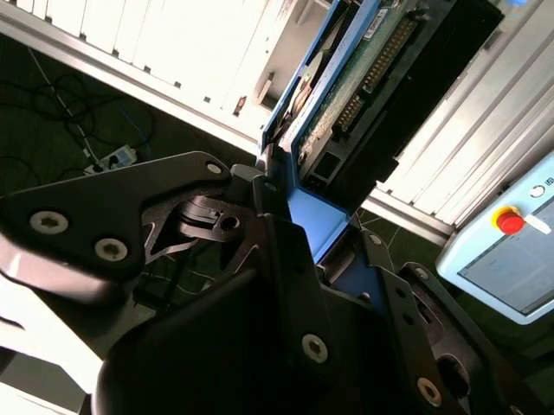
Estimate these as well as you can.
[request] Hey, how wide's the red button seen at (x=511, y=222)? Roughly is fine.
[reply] 3 cm
